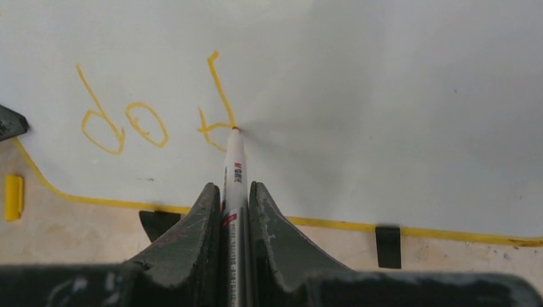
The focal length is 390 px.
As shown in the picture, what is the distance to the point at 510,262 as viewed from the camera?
0.23 m

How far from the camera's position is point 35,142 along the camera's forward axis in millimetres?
267

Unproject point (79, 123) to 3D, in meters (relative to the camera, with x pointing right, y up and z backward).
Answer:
(-0.123, 0.019, -0.240)

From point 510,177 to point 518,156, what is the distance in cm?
1.2

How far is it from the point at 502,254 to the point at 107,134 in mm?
250

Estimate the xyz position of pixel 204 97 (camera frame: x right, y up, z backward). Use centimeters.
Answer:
(-3.6, 2.9, -20.0)

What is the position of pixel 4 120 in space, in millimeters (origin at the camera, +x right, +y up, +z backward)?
(-183, 23, -251)

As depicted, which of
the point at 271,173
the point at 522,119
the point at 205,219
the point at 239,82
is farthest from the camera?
the point at 271,173

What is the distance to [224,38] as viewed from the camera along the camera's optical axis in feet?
0.57

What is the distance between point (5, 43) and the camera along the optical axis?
21.3 cm

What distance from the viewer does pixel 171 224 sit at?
27.5 cm

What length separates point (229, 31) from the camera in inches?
6.74

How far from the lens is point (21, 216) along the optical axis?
1.101 feet

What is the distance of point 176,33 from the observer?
179 mm

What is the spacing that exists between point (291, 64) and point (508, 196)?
119mm

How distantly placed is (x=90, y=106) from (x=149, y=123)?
0.04 m

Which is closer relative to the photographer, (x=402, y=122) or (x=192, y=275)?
(x=192, y=275)

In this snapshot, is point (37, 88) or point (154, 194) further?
point (154, 194)

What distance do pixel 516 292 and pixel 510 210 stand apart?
0.18 meters

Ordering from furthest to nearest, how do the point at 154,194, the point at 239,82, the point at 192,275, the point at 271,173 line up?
the point at 154,194
the point at 271,173
the point at 239,82
the point at 192,275

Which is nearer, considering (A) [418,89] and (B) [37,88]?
(A) [418,89]

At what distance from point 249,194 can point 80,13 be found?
13.3 centimetres

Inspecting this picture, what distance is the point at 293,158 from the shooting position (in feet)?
0.69
